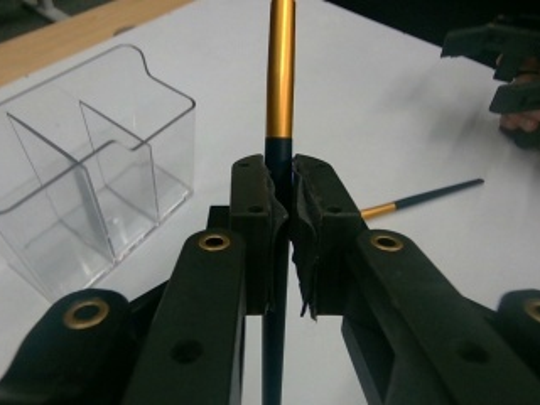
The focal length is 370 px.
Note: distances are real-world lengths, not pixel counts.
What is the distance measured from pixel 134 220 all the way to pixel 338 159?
0.194m

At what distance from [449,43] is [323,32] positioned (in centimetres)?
18.9

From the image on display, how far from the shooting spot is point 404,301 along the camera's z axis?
6.1cm

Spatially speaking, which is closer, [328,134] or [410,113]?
[328,134]

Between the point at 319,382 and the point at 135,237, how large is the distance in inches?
5.88

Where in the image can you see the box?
(66,169)

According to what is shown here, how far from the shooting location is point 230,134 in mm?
340

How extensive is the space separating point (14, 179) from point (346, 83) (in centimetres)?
34.8

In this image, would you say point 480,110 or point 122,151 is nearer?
point 122,151

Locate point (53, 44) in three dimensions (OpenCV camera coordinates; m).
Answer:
(-0.252, -0.183, 0.408)

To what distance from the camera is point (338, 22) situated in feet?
1.701

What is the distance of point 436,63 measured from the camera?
488 mm

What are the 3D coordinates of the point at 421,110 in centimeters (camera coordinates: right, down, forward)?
(16.8, -10.3, 41.6)

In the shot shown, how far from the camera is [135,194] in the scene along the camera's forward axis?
0.217 meters

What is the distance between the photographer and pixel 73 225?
18.2 centimetres

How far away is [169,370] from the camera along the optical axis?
4.6cm

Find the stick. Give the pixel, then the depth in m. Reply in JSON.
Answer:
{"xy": [280, 76], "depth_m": 0.090}

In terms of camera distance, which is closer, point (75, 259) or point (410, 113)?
point (75, 259)

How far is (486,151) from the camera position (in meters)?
0.388
